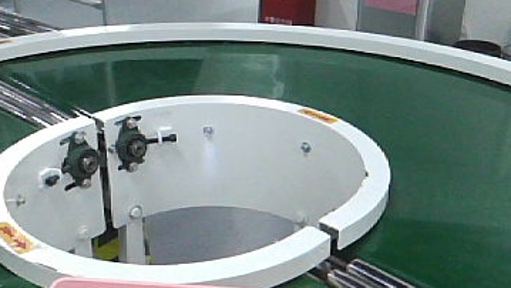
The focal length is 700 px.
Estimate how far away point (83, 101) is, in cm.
145.5
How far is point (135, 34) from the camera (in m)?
1.79
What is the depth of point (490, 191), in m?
1.11
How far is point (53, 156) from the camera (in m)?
1.19
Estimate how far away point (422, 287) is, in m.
0.90
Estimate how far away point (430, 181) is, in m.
1.14
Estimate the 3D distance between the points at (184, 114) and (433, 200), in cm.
51.0
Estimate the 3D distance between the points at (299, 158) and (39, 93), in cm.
61.7
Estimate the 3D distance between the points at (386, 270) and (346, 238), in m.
0.07
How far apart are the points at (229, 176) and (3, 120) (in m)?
0.46
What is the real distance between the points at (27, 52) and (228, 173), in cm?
65.0
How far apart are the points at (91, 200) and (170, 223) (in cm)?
121.6
